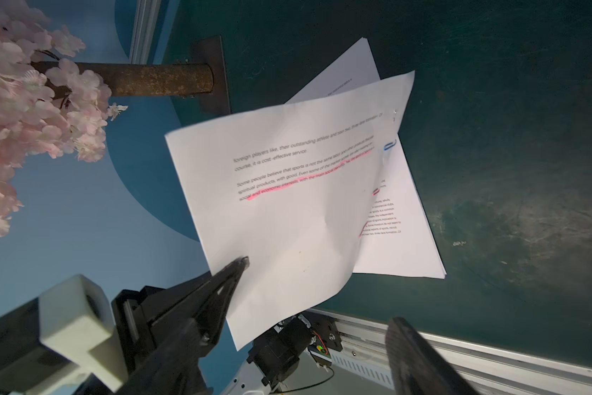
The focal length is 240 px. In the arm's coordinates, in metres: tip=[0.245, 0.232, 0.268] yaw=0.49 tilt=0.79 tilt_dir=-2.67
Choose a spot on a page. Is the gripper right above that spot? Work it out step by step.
Page: pixel (279, 169)
Where the gripper would land: (460, 171)
Error right in the picture ≈ -0.079 m
Error up in the picture ≈ 0.028 m
Picture right, in the arm's axes = (cos(yaw), sin(yaw)) = (cos(0.49), sin(0.49)) = (0.882, 0.471)
Picture up, in the arm's axes = (-sin(yaw), cos(yaw)) = (-0.471, 0.882)
Move = error right × picture right + error up × picture up = -0.079 × (0.882, 0.471) + 0.028 × (-0.471, 0.882) = (-0.083, -0.013) m
Target = tip + move = (0.245, 0.232) + (-0.083, -0.013) = (0.162, 0.219) m
Length of the move = √((-0.083)² + (-0.013)²) = 0.084 m
Lined up (within 0.02 m)? 0.084 ≥ 0.02, so no
